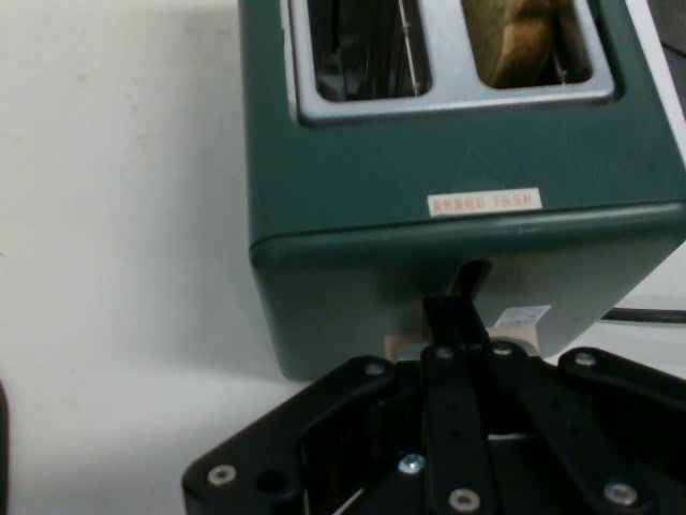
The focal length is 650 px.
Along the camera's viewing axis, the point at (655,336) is 32.2 cm out.
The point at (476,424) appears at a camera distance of 11.4 cm.
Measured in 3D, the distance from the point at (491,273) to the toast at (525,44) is 7.7 cm.
